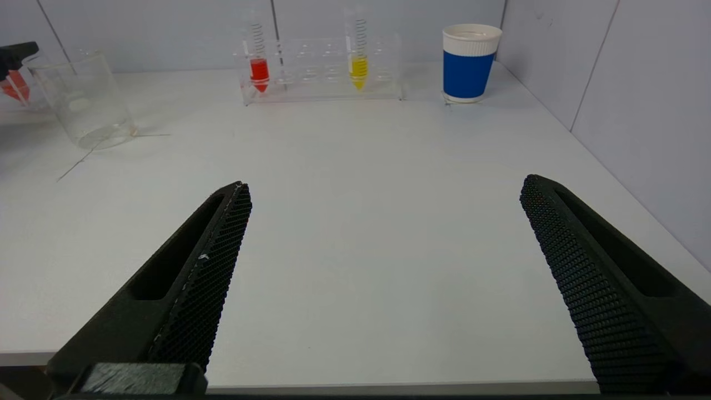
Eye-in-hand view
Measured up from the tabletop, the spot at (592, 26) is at 11.4 cm.
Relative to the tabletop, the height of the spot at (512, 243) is 0.0 cm.
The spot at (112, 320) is 15.2 cm above the tabletop.
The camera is 21.3 cm above the tabletop.
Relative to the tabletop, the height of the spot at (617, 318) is 14.5 cm.
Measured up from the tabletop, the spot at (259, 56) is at 6.2 cm.
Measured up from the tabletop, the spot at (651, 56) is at 11.1 cm.
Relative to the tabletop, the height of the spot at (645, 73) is 9.7 cm.
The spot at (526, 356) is 0.0 cm above the tabletop.
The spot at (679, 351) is 15.1 cm above the tabletop.
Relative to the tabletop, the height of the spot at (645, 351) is 14.6 cm.
